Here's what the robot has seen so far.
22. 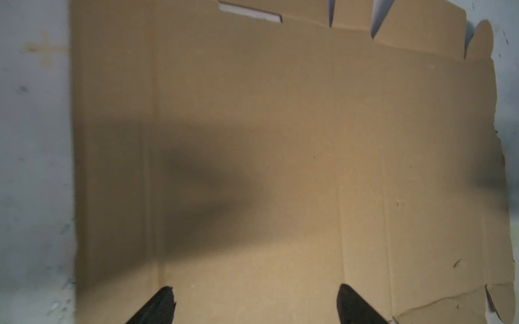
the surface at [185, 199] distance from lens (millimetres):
148
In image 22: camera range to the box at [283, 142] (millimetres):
181
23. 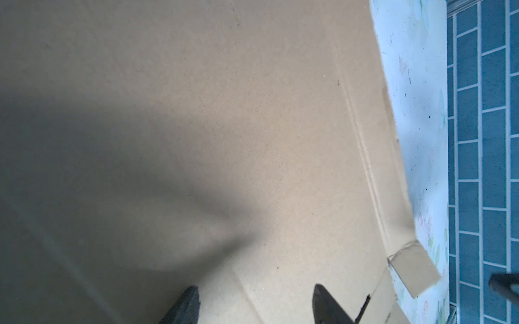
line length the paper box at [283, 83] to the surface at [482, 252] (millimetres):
697
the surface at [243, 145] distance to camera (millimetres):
116
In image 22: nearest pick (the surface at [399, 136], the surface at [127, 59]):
surface at [127, 59]
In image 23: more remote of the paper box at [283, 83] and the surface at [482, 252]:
surface at [482, 252]
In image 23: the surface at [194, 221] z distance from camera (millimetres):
95
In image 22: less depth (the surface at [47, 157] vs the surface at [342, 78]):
surface at [47, 157]
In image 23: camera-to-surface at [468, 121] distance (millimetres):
528
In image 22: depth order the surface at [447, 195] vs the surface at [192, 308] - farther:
surface at [447, 195]
